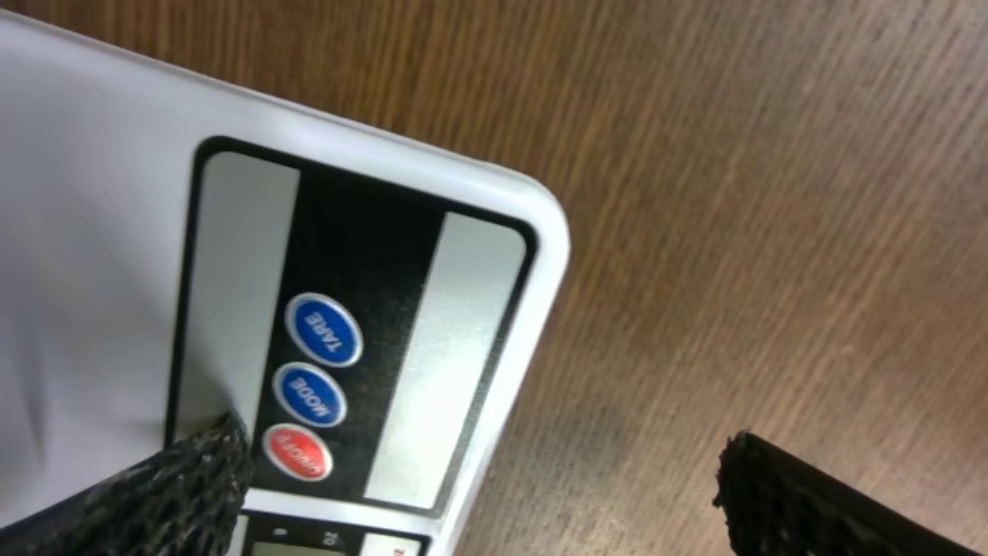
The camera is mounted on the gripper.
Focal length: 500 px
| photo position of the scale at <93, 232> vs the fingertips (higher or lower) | Higher. |
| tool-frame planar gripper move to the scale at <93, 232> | Left by 2.5 in; up by 1.7 in. |
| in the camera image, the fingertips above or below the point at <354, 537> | Above. |
